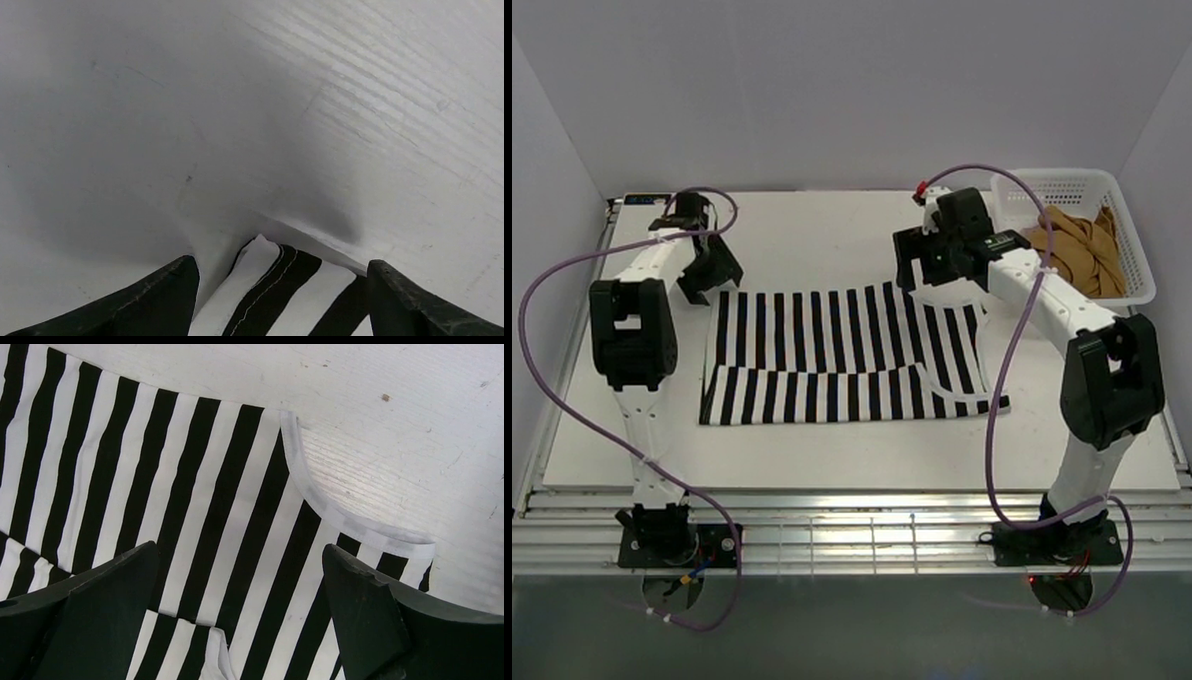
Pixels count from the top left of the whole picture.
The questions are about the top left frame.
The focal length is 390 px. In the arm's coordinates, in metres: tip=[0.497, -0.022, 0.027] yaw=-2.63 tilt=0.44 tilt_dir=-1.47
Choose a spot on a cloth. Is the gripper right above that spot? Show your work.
Cloth: at (271, 319)
Spot straight below the gripper: (277, 257)
Error right in the picture: about -0.003 m
Error up in the picture: about -0.033 m
Picture right, in the arm's axes = (cos(yaw), sin(yaw)) = (cos(-2.63), sin(-2.63)) = (-0.872, -0.490)
Picture up, in the arm's axes = (-sin(yaw), cos(yaw)) = (0.490, -0.872)
Move = error right * picture right + error up * picture up = -0.003 * (-0.872, -0.490) + (-0.033) * (0.490, -0.872) = (-0.014, 0.030) m
Goal = tip + move = (0.497, -0.022) + (-0.014, 0.030) = (0.483, 0.008) m
Length of the move = sqrt((-0.014)^2 + 0.030^2) = 0.033 m
Lined up (within 0.02 m)? 0.033 >= 0.02, so no
